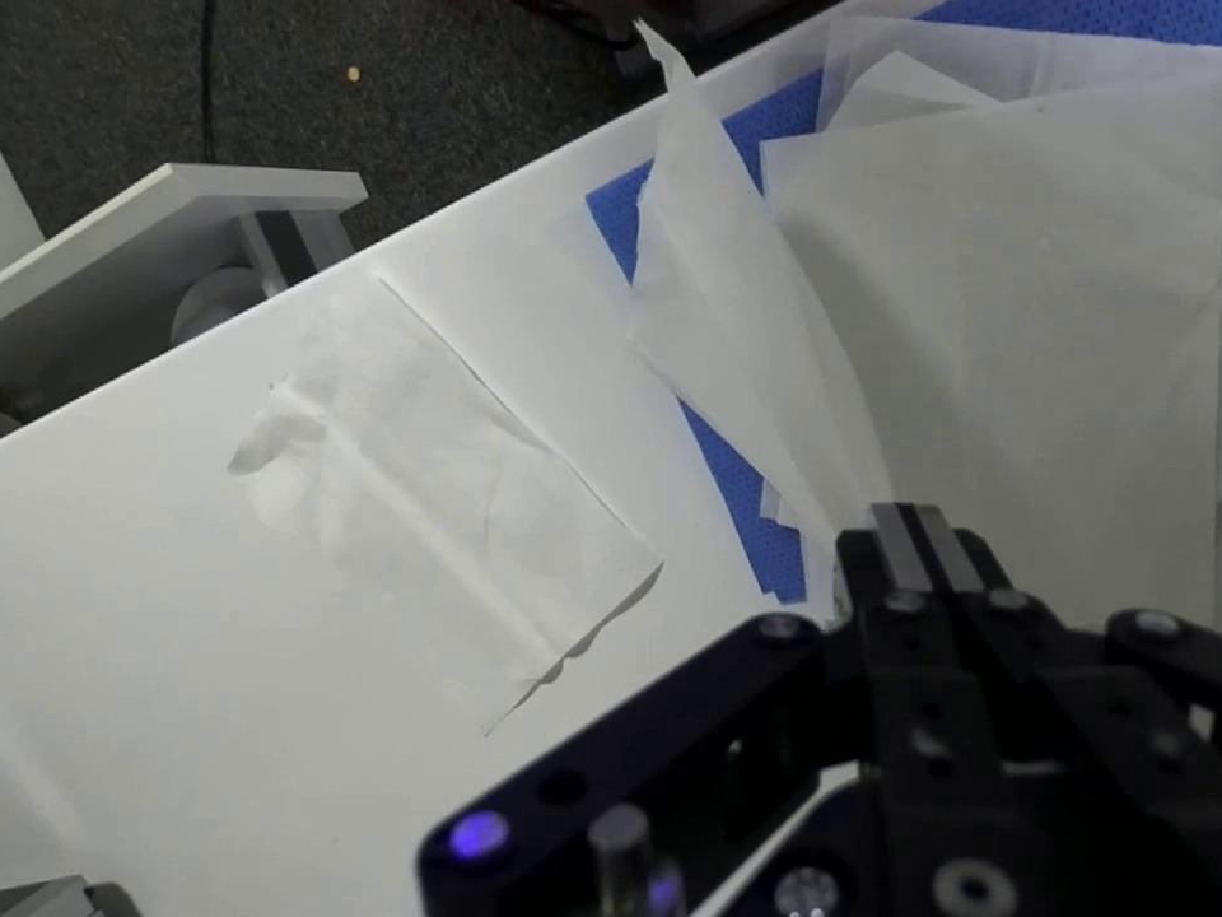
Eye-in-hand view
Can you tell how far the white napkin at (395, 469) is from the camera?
16.9 inches, roughly.
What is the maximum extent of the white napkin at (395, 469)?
Somewhere around 7.6 inches.
